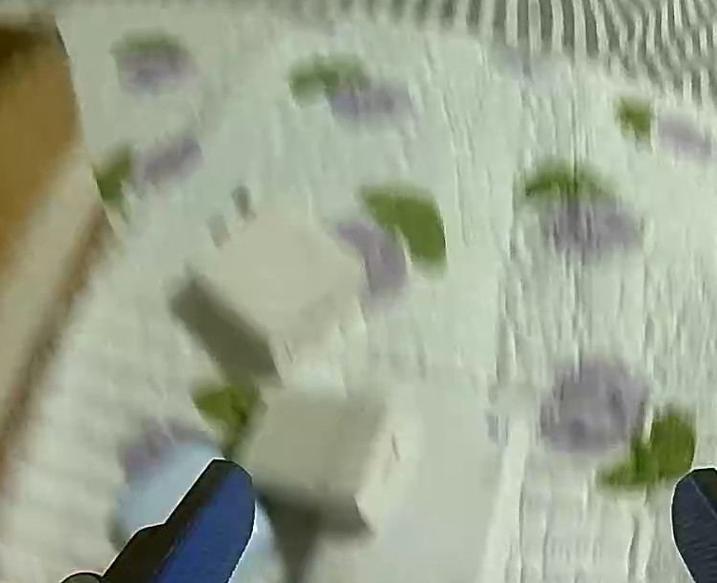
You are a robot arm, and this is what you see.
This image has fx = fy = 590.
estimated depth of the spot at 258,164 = 282 mm
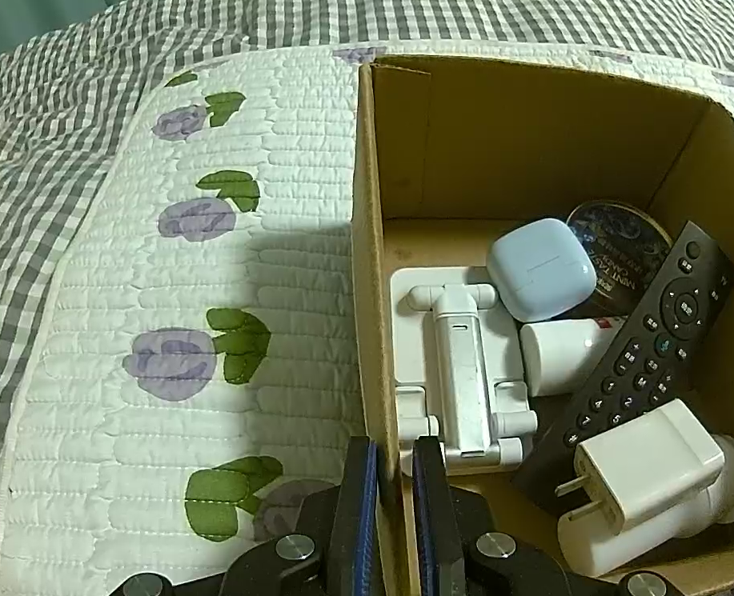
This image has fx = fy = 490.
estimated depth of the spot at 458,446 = 200 mm
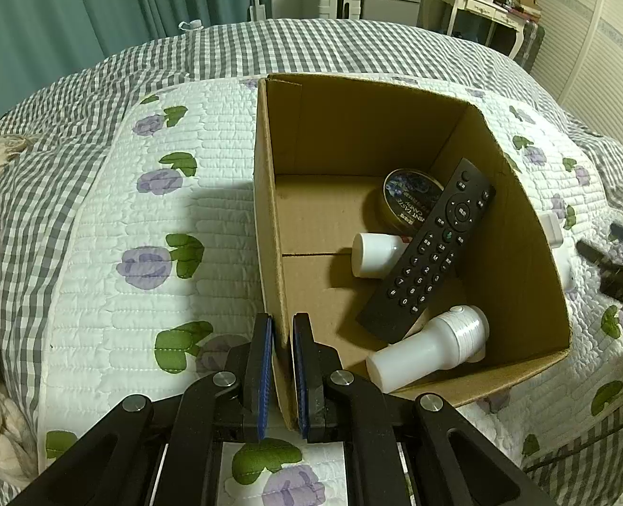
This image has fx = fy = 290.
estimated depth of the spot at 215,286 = 206 mm
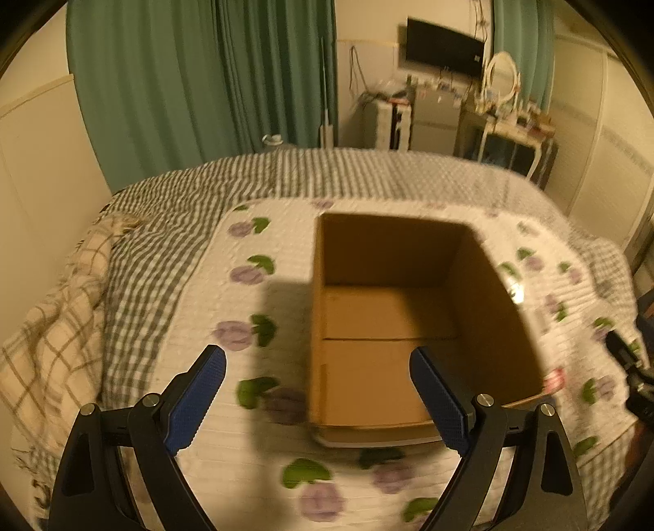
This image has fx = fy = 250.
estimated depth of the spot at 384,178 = 525 mm
